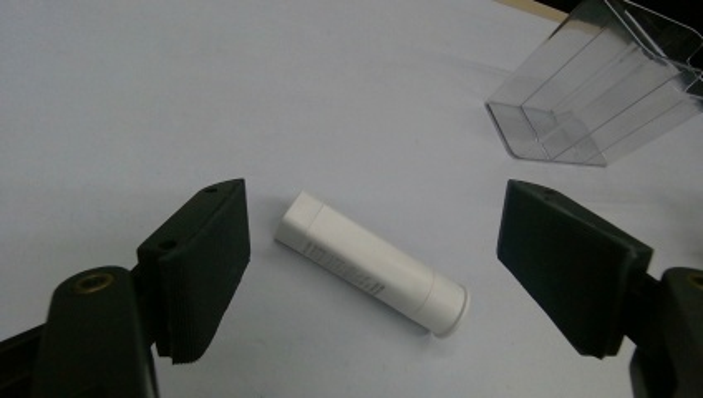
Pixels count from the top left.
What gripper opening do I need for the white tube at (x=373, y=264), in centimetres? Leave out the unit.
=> 2.4
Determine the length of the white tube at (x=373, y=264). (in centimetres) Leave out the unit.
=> 8.8
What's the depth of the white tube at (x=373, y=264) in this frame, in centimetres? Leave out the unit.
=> 15.6
